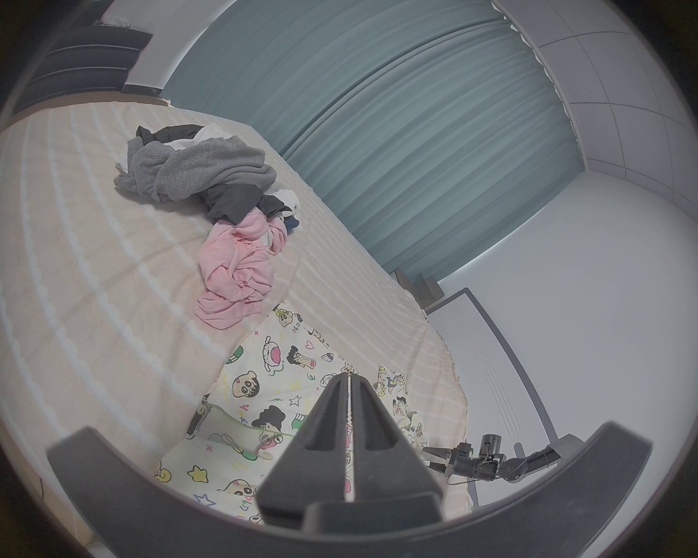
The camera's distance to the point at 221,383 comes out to 0.21 m.
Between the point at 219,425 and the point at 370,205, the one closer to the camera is the point at 219,425.
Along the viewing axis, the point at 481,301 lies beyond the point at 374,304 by 0.42 m.
